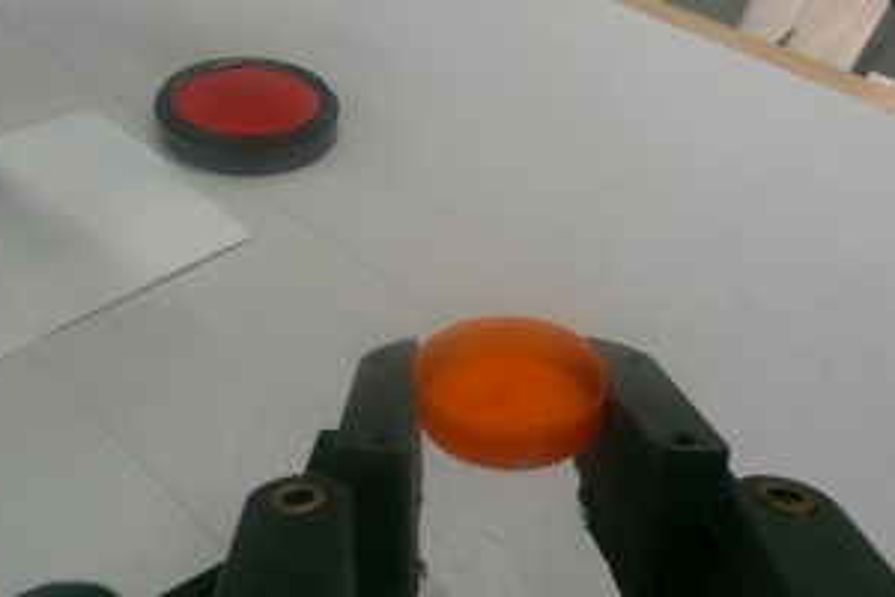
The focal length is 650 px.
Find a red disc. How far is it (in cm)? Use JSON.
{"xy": [237, 99], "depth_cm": 24.9}
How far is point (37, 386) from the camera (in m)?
0.165
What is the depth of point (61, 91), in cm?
26.1
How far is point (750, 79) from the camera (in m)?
0.348
